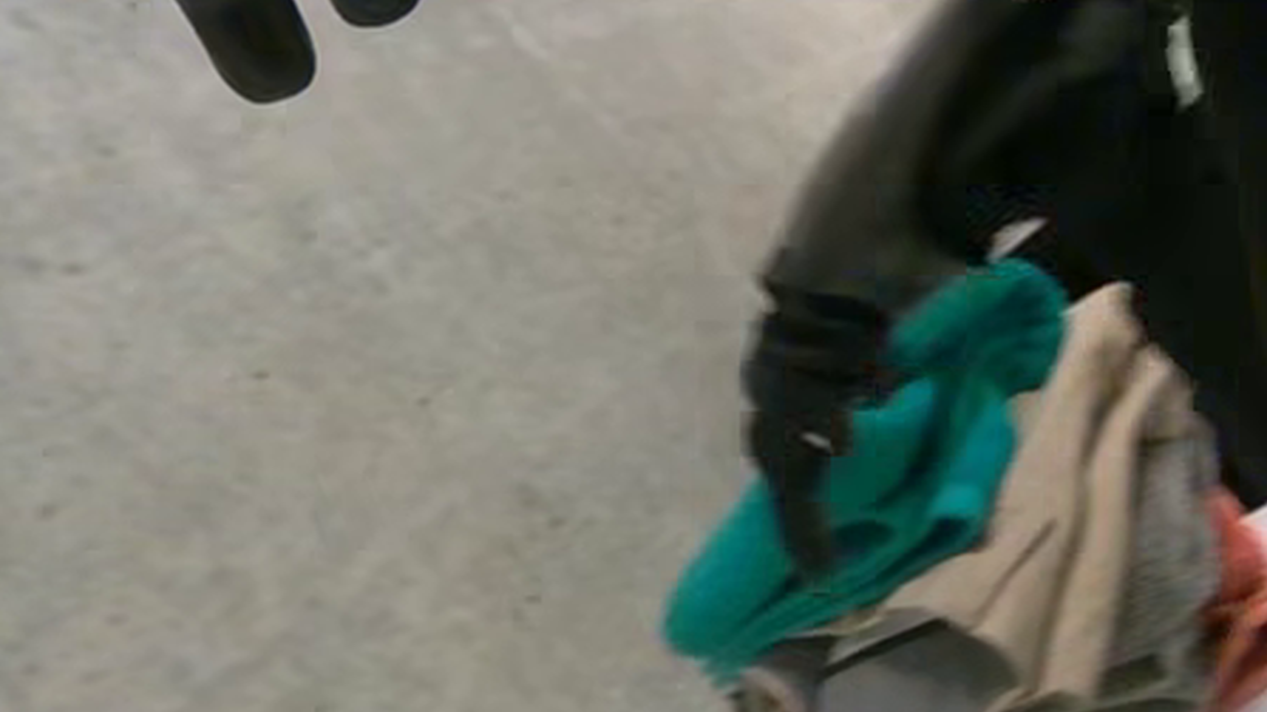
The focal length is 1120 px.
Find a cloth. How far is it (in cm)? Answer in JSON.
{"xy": [911, 489], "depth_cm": 42.8}
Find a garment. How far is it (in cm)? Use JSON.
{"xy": [1050, 639], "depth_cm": 40.0}
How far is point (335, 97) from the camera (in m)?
1.04
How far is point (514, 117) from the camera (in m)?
1.20
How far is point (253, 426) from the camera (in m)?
0.78
